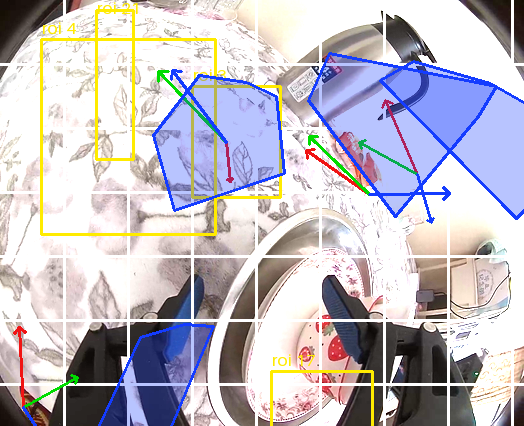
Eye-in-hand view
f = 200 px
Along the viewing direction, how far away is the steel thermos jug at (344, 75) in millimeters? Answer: 221mm
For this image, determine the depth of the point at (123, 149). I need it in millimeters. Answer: 141mm
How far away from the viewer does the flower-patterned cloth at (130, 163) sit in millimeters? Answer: 144mm
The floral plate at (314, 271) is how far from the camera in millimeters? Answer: 180mm
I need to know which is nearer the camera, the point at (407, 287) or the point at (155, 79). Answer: The point at (155, 79)
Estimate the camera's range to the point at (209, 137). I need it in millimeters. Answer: 197mm
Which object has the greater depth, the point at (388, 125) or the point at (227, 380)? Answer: The point at (388, 125)
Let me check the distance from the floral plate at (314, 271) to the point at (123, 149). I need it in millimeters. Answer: 210mm
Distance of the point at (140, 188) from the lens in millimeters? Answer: 148mm
